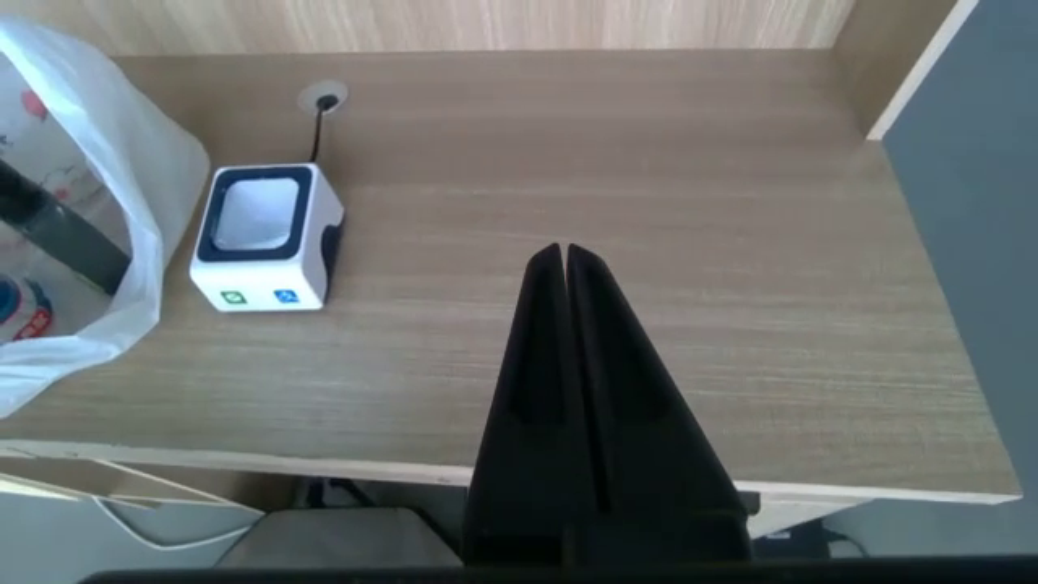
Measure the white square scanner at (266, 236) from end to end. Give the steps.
True span ≈ 12.3 cm
Opposite edges: (266, 166), (266, 310)
Apparent span = 310 - 166 = 144 px
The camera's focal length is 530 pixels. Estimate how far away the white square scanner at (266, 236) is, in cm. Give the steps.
Depth = focal length * true span / apparent span = 530 * 12.3 / 144 = 45.3 cm
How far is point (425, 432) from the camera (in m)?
0.397
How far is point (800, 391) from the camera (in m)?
0.397
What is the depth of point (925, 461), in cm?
36.8
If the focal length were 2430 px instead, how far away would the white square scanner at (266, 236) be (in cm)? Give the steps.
Depth = focal length * true span / apparent span = 2430 * 12.3 / 144 = 207.6 cm
